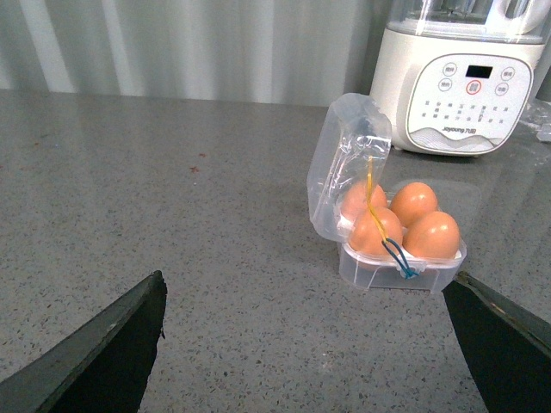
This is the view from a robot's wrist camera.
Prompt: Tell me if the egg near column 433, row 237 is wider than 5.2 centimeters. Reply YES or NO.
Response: NO

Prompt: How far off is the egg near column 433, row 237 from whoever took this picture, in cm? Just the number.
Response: 25.6

